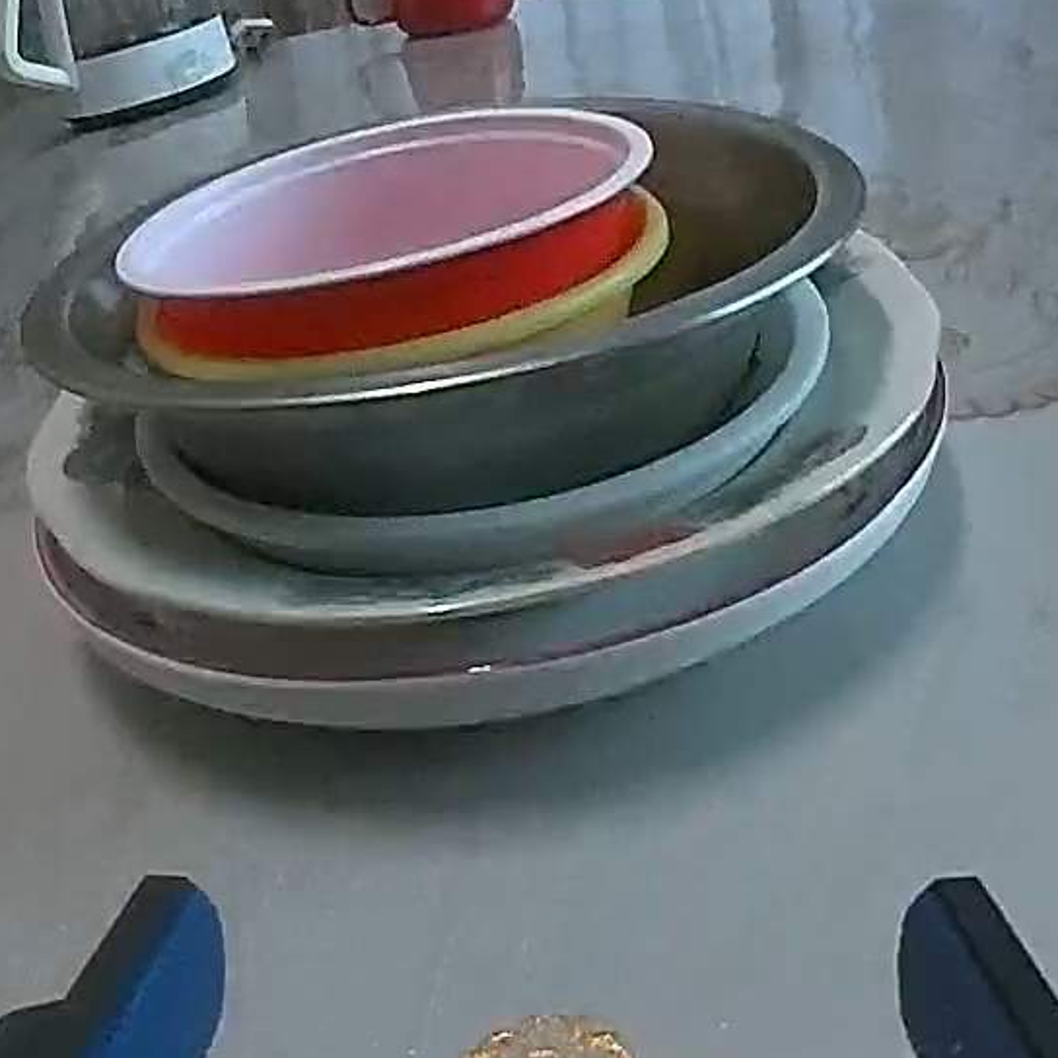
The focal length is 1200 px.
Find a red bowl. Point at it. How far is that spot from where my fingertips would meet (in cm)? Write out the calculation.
Where the fingertips would meet: pixel (568, 897), depth: about 12.9 cm
Red bowl: pixel (415, 302), depth: about 20.3 cm
Ahead = object depth - fingertip depth = 20.3 - 12.9 = 7.4 cm
Right of the fingertips: about -2.6 cm
Down from the fingertips: about -8.2 cm
Distance = sqrt(ahead^2 + right^2 + down^2) = sqrt(7.4^2 + (-2.6)^2 + (-8.2)^2) = 11.3 cm
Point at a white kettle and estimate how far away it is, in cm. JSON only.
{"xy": [102, 4], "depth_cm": 71.6}
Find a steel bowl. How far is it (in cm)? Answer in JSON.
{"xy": [761, 197], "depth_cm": 25.0}
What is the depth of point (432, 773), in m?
0.208
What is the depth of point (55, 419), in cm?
25.8
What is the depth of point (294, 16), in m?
1.890
